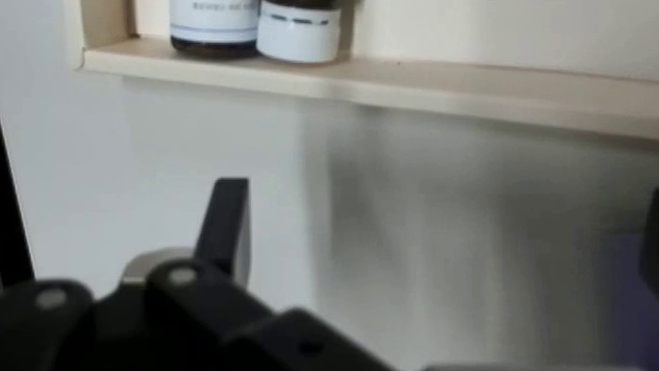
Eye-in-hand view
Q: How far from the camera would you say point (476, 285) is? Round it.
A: 23 centimeters.
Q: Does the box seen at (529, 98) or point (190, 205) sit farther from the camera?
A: Point (190, 205).
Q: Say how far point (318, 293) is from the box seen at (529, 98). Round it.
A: 9 centimeters.
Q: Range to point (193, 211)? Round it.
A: 23 centimeters.
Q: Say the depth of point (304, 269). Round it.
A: 23 centimeters.
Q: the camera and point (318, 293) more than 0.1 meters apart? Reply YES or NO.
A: YES.
